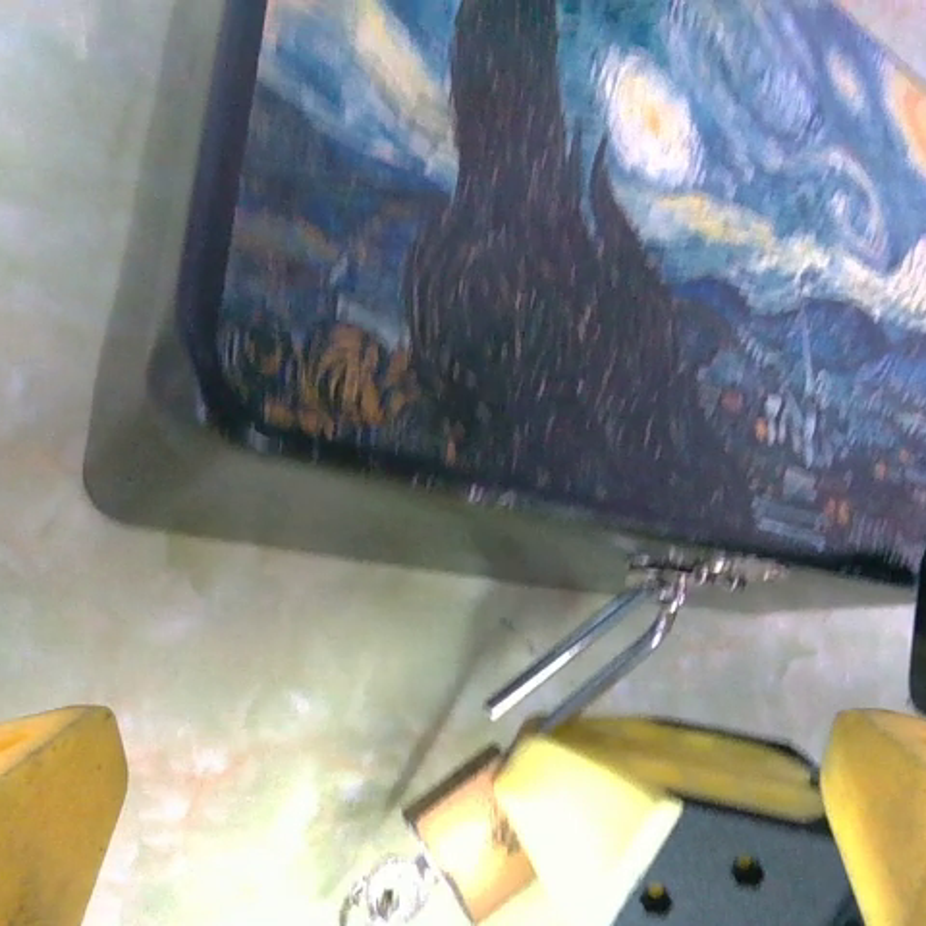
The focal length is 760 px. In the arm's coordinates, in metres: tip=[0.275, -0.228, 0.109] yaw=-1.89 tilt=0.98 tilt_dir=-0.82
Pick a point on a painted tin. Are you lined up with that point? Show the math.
Painted tin: pixel (618, 251)
Where the gripper would land if lowered vertically: (224, 695)
Gap right in the picture ≈ 0.039 m
Gap up in the picture ≈ 0.083 m
Picture right, in the arm's axes = (cos(yaw), sin(yaw)) = (cos(-1.89), sin(-1.89)) = (-0.314, -0.949)
Picture up, in the arm's axes = (-sin(yaw), cos(yaw)) = (0.949, -0.314)
Move = gap right · picture right + gap up · picture up = 0.039 · (-0.314, -0.949) + 0.083 · (0.949, -0.314) = (0.067, -0.063) m
Goal = tip + move = (0.275, -0.228) + (0.067, -0.063) = (0.342, -0.291) m
Distance to move = √(0.067² + (-0.063)²) = 0.092 m
Lined up (within 0.02 m)? 0.092 ≥ 0.02, so no
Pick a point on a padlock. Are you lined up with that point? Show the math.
Padlock: pixel (467, 834)
Where the gripper would land if lowered vertically: (224, 695)
Gap right in the picture ≈ 0.051 m
Gap up in the picture ≈ -0.029 m
Picture right, in the arm's axes = (cos(yaw), sin(yaw)) = (cos(-1.89), sin(-1.89)) = (-0.314, -0.949)
Picture up, in the arm's axes = (-sin(yaw), cos(yaw)) = (0.949, -0.314)
Move = gap right · picture right + gap up · picture up = 0.051 · (-0.314, -0.949) + (-0.029) · (0.949, -0.314) = (-0.044, -0.039) m
Goal = tip + move = (0.275, -0.228) + (-0.044, -0.039) = (0.231, -0.267) m
Distance to move = √((-0.044)² + (-0.039)²) = 0.059 m
Lined up (within 0.02 m)? 0.059 ≥ 0.02, so no
